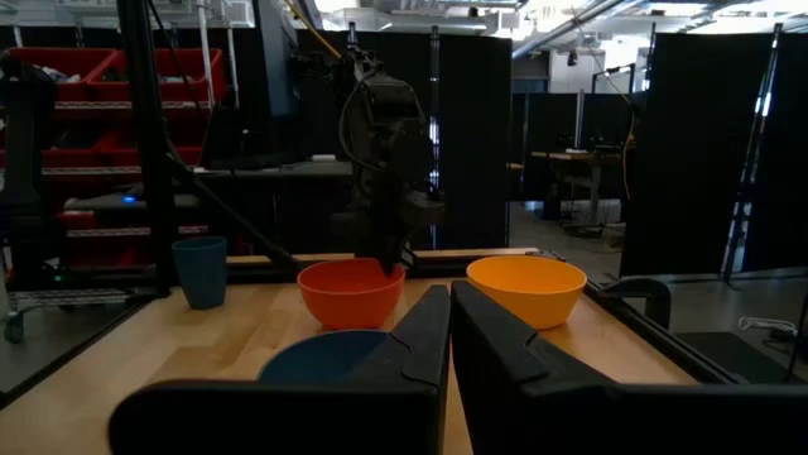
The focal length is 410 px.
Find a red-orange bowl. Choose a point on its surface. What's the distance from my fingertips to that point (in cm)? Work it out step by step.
Where the fingertips would meet: at (446, 299), depth ≈ 10.9 cm
Red-orange bowl: at (351, 295), depth ≈ 51.3 cm
Ahead = object depth - fingertip depth = 51.3 - 10.9 = 40.4 cm
Right of the fingertips ≈ -8.0 cm
Down from the fingertips ≈ 6.4 cm
Total distance = √(ahead² + right² + down²) = √(40.4² + (-8.0)² + 6.4²) = 41.7 cm
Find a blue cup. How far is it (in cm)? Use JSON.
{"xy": [200, 252], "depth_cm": 61.8}
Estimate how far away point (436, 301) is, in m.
0.090
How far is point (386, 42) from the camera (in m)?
2.592
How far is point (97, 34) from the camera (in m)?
2.437
